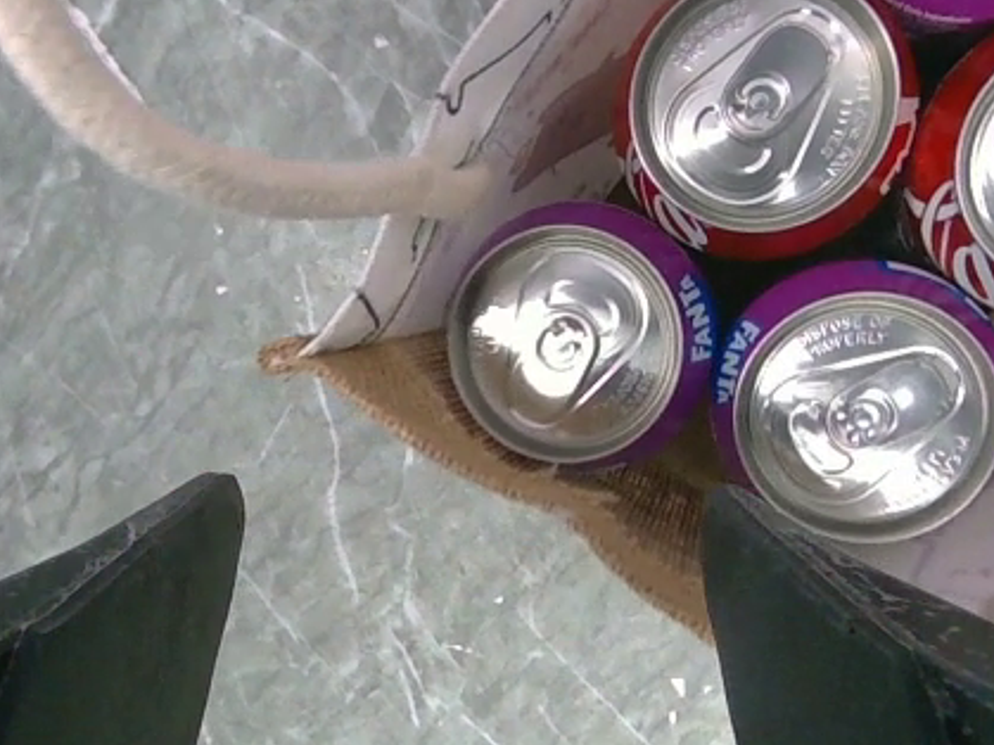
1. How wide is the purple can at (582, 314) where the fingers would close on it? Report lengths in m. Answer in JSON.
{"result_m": 0.061}
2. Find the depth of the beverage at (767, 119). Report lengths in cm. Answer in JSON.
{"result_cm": 19.2}
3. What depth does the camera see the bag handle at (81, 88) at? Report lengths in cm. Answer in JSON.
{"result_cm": 12.0}
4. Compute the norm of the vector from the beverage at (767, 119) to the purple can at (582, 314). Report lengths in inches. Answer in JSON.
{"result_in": 2.2}
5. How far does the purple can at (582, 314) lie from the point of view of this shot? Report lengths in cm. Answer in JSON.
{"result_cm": 20.9}
